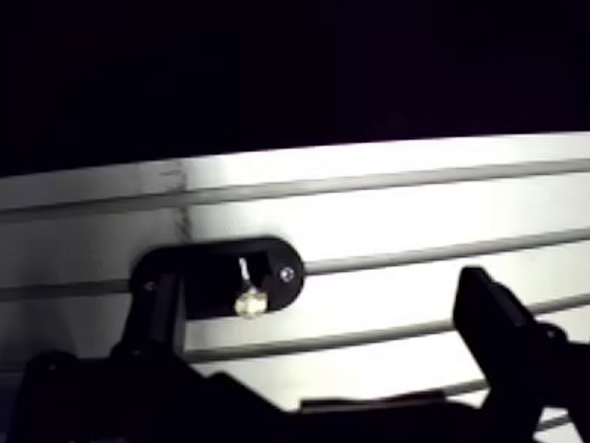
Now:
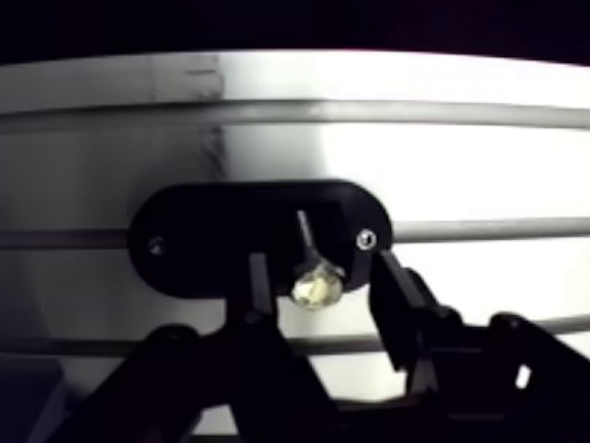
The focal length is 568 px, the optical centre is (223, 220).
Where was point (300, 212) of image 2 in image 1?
[241, 259]
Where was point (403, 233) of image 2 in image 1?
[314, 268]
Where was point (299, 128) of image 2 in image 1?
[238, 204]
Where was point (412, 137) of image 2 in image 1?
[315, 203]
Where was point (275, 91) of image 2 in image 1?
[221, 182]
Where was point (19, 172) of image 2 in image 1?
[54, 245]
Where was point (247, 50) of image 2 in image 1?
[203, 156]
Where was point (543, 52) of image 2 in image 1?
[408, 133]
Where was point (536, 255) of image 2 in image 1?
[416, 275]
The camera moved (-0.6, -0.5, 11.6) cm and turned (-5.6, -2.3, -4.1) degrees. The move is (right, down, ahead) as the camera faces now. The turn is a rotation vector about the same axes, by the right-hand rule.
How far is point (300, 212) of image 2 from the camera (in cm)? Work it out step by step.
Same point in image 1: (241, 259)
Lens distortion: small
With the camera's turn undone = (241, 259) rotated by (5.6, 2.3, 4.1) degrees = (263, 205)
Parallax in x = 263 - 300 = -37 px
Pixels from centre = 263 - 223 = 40 px
Depth = (focal length × move right - pixels from centre × move ahead) / parallax = (568 × (-0.6) - 40 × 11.6) / (-37) = (-340.8 - 464) / (-37) = -804.8 / (-37) = 21.8 cm
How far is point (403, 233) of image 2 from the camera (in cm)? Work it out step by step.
Same point in image 1: (314, 268)
Lens distortion: too large to triangulate
Depth by eye ≈ 23.1 cm
